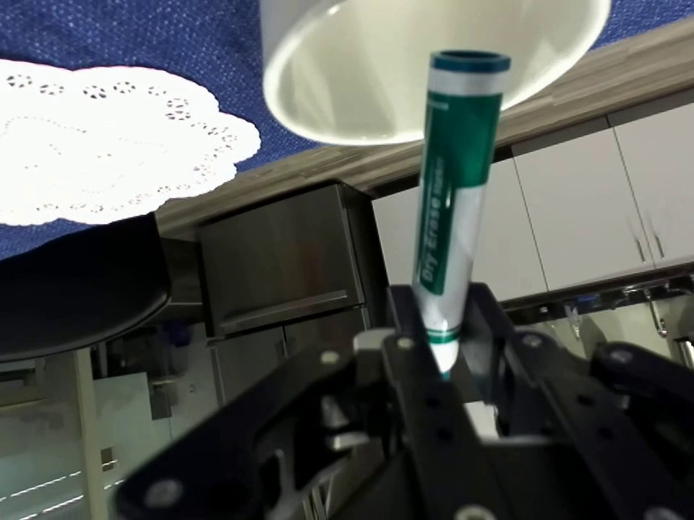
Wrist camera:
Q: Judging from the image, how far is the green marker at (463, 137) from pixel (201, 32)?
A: ~0.180 m
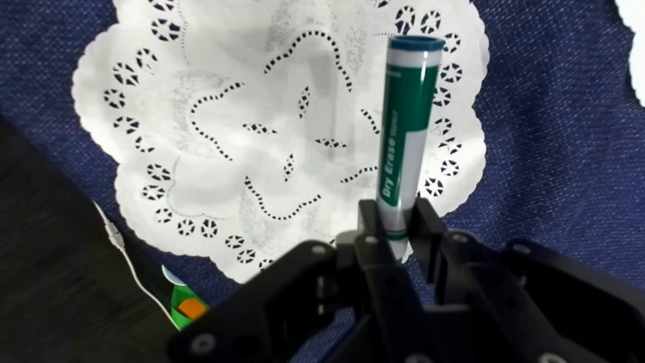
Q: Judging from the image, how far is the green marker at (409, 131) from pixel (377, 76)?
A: ~0.101 m
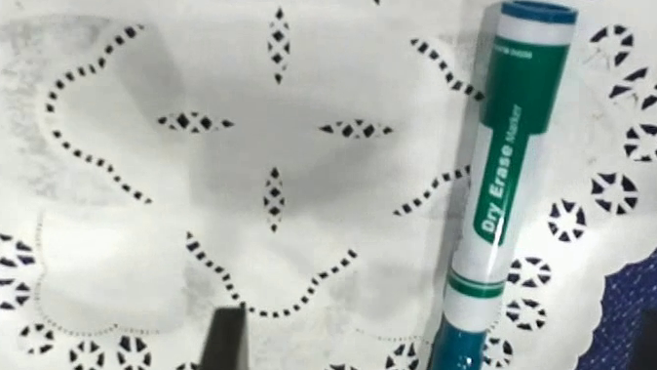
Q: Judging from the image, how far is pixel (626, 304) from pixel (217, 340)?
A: ~0.155 m
